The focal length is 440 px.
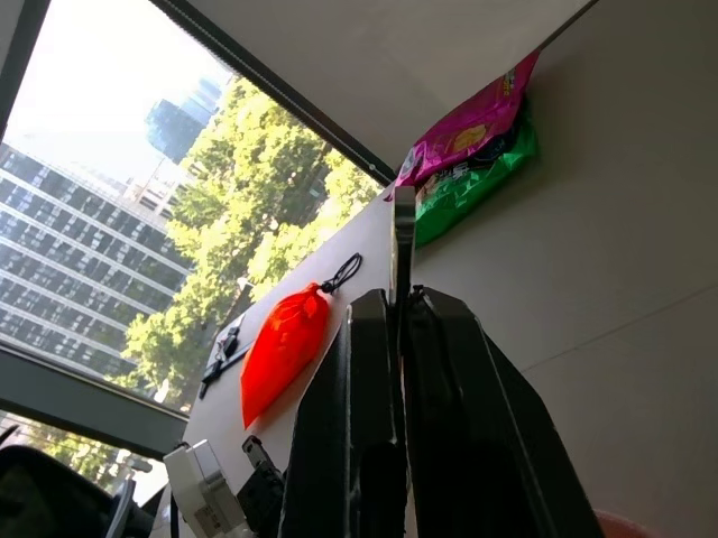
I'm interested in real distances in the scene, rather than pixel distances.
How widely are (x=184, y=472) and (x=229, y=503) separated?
0.031 metres

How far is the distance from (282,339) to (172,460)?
1.002 feet

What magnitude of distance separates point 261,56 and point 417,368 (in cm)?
82.1

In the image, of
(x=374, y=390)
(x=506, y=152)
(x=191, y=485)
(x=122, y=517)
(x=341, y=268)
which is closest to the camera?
(x=374, y=390)

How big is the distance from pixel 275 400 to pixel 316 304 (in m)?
0.138

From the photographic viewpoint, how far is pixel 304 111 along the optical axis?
2.580 ft

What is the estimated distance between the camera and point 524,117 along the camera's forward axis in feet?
1.494

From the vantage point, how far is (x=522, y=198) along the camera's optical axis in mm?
430

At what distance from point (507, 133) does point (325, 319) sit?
1.036 ft

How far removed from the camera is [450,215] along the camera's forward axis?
1.599 ft

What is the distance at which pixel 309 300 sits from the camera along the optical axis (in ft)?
1.959

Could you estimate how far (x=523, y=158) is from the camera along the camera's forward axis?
431 millimetres

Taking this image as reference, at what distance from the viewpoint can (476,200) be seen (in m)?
0.472

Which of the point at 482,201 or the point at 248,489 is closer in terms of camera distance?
the point at 248,489

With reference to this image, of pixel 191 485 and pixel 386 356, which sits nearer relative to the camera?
pixel 386 356

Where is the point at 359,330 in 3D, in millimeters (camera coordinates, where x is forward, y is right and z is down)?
(76, 1, 8)

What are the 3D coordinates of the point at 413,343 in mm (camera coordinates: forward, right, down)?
(75, 10, 10)

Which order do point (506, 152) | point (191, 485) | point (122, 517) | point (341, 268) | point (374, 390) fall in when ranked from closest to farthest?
point (374, 390) → point (191, 485) → point (506, 152) → point (341, 268) → point (122, 517)

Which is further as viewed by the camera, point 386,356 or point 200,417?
point 200,417

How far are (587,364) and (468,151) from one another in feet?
0.896

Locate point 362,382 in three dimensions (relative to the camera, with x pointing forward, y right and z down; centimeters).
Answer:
(6.6, 0.1, 1.5)

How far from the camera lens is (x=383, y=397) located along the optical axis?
0.064 m

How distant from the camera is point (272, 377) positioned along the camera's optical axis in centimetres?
57.7
